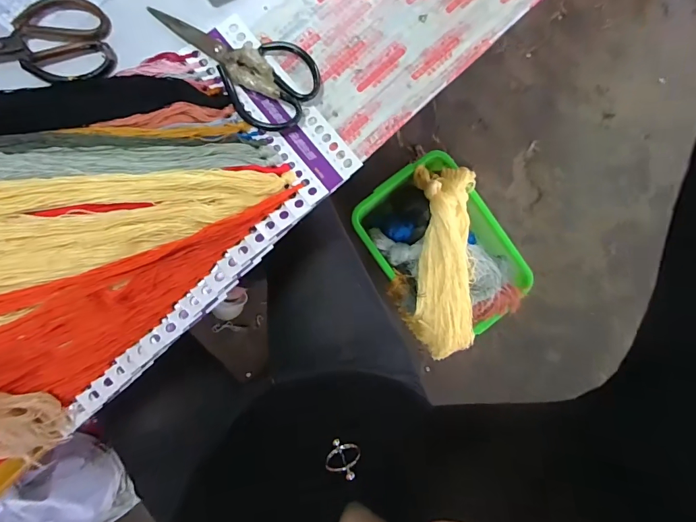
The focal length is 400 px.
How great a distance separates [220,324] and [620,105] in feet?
4.436

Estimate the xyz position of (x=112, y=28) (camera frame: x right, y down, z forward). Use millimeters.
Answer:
(-283, -279, 477)

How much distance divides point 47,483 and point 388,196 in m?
1.006

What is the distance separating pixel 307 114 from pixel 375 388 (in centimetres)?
36.8

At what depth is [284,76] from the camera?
0.490 m

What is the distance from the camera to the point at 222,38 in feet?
1.598

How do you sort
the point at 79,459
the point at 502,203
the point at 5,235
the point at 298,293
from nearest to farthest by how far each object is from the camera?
the point at 5,235, the point at 298,293, the point at 79,459, the point at 502,203

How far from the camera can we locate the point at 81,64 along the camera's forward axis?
468 millimetres

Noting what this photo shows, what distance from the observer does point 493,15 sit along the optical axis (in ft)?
1.709

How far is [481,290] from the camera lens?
1031mm

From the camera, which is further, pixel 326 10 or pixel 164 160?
pixel 326 10

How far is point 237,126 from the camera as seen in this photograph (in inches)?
18.60

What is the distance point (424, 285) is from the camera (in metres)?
0.997

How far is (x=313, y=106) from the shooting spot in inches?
19.32

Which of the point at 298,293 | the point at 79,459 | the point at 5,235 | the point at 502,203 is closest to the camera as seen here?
the point at 5,235

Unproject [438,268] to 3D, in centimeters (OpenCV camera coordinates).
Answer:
(22.2, 1.7, 98.2)

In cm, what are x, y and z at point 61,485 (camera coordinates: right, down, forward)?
(-63.0, 49.5, 87.7)

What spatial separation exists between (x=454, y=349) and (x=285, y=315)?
1.856ft

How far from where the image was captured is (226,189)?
44.0cm

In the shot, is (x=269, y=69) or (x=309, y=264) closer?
(x=269, y=69)

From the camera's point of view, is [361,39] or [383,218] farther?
[383,218]

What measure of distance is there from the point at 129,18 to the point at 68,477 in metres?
0.952

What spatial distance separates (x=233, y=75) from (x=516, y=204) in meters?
0.983
